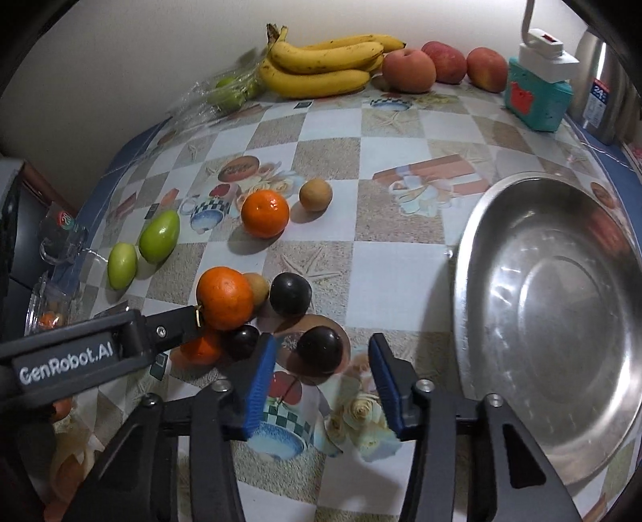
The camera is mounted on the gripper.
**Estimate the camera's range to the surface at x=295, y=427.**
Approx. 131 mm

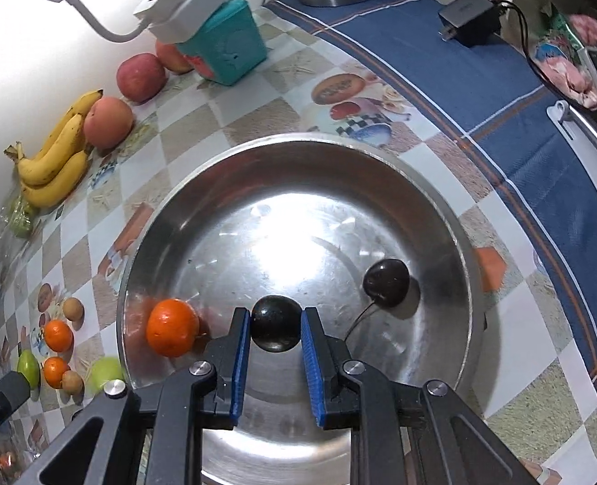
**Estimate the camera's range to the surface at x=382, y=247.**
Approx. 170 mm

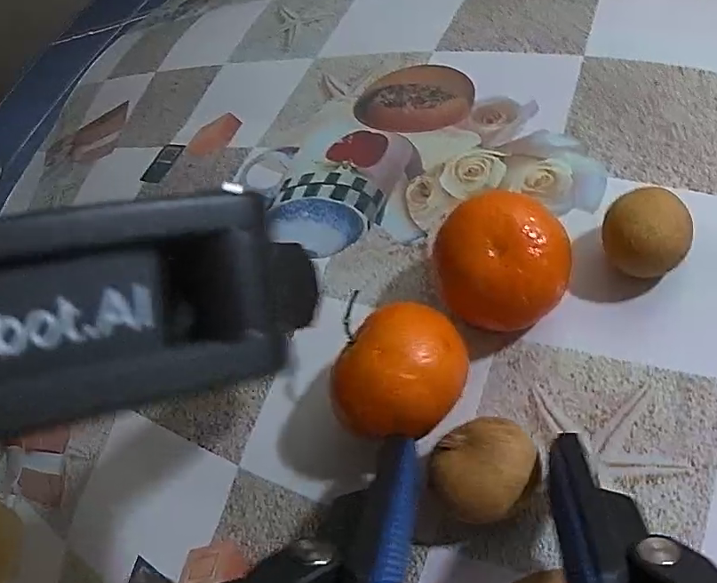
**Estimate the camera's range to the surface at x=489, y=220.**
Approx. 131 mm

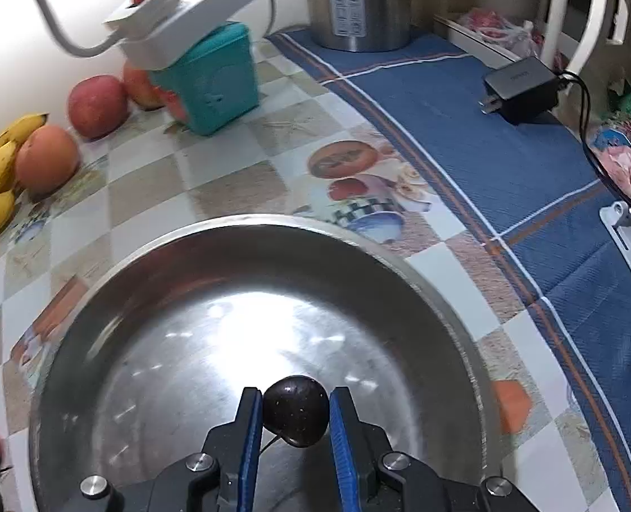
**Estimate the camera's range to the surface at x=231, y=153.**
Approx. 262 mm

